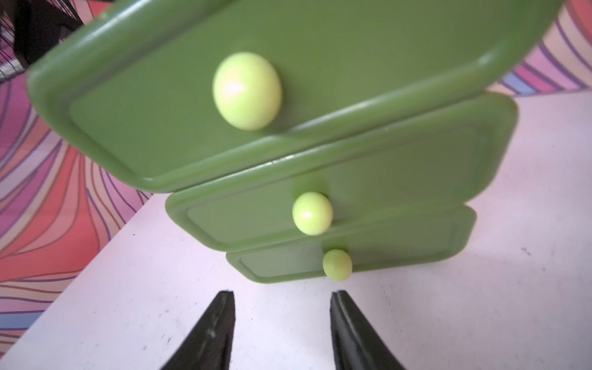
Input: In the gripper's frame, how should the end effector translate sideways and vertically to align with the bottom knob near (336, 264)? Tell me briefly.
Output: Move 3.8 centimetres to the right and 3.8 centimetres down.
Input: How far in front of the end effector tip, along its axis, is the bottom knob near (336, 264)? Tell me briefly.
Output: About 5.8 centimetres.
